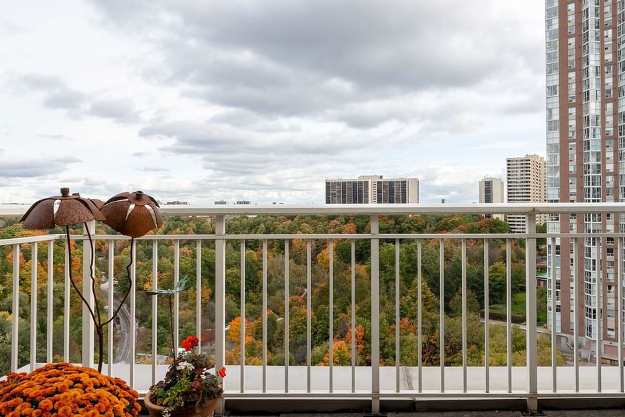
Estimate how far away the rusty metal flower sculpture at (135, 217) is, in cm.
188.4
